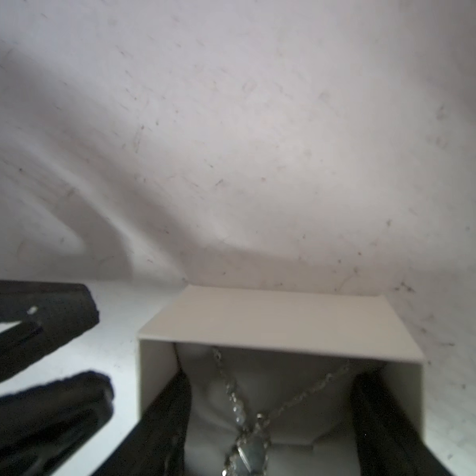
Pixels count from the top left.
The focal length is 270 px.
Input: In this image, is the pale cushion near x=308, y=428 less than 4 cm from the tips of the fingers? Return a boolean.
Output: true
